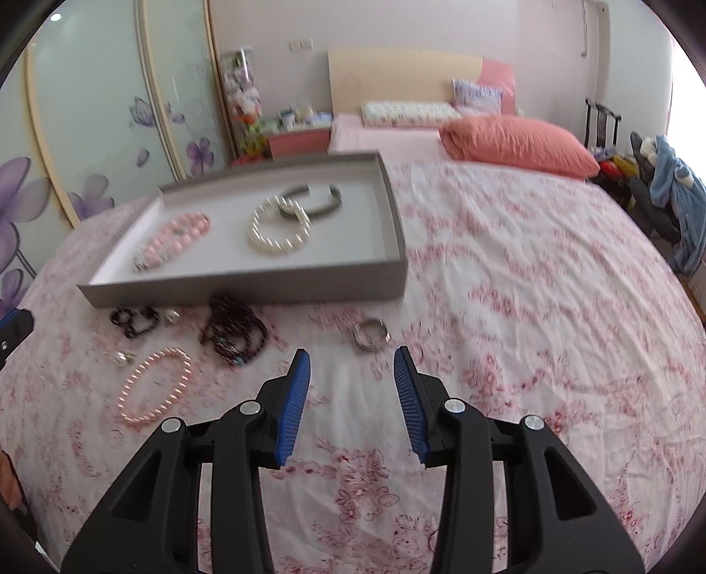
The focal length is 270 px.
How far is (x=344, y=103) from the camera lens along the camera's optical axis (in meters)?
1.710

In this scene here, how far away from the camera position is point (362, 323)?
0.171 meters

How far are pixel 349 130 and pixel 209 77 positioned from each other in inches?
48.30

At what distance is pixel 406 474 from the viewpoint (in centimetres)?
10.6

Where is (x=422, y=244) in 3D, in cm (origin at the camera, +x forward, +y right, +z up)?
(22.3, 5.9, 3.6)

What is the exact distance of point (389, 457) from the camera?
0.114 metres

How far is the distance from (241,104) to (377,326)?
212.3 cm

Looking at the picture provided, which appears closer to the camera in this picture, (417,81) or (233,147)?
(417,81)

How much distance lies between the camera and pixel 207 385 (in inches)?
5.68

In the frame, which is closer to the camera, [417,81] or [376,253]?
[376,253]

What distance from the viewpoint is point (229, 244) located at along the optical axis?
0.241 meters

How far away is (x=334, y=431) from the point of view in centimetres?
12.5

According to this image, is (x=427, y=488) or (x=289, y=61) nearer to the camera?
(x=427, y=488)

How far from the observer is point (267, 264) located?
216mm

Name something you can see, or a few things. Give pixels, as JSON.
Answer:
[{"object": "silver ring-shaped bangle", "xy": [371, 334]}, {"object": "pink pearl bracelet", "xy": [155, 387]}, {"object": "black bead bracelet", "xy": [135, 320]}]

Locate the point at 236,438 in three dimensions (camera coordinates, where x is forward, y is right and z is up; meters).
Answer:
(0.062, -0.032, -0.042)

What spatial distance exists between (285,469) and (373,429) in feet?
0.164

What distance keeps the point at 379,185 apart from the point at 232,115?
205.8 centimetres
